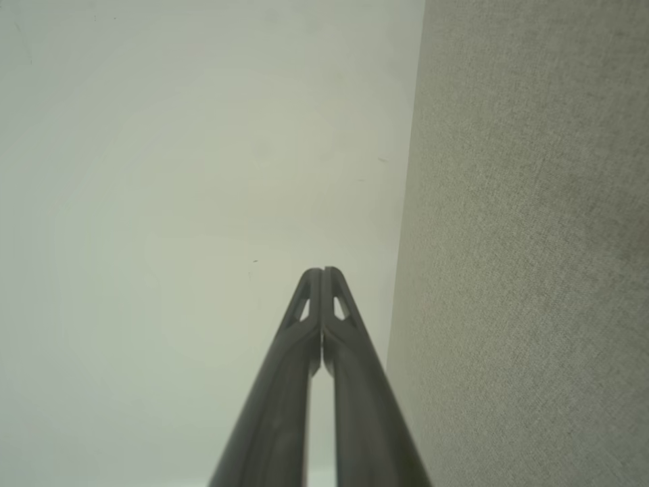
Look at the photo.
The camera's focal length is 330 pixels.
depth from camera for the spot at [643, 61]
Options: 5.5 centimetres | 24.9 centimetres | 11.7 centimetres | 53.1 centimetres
11.7 centimetres

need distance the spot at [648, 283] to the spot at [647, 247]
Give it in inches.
0.5 inches

